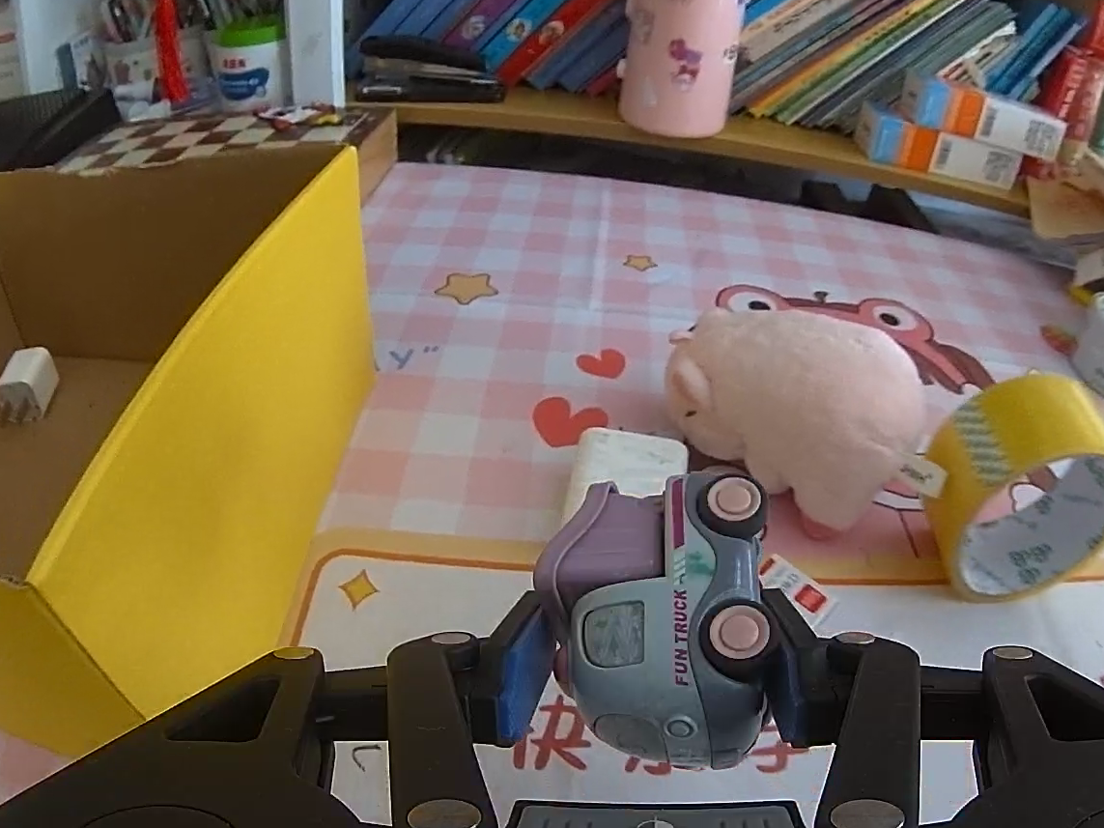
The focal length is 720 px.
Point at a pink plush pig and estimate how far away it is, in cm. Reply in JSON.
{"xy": [792, 392], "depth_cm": 26.4}
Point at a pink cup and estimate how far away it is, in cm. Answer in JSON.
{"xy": [686, 30], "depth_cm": 46.2}
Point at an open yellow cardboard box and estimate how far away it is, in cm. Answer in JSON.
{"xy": [203, 383], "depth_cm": 16.0}
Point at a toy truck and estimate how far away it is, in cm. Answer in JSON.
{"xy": [671, 616], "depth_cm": 11.8}
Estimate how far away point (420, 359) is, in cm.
34.0
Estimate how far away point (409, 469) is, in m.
0.287
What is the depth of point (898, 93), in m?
0.562
